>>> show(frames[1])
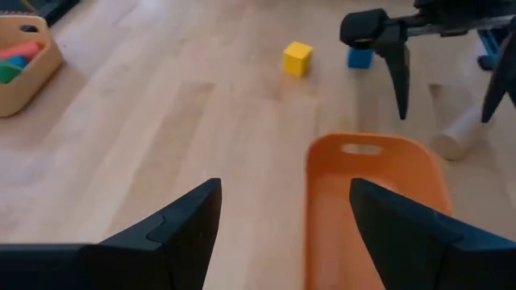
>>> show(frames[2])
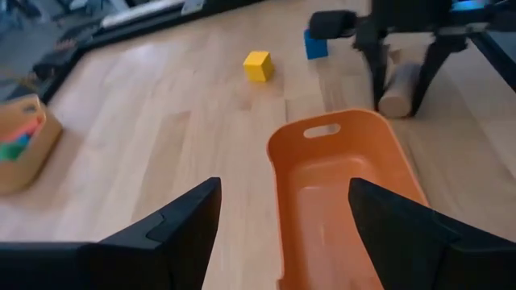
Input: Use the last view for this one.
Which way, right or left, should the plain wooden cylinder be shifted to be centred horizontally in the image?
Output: Left.
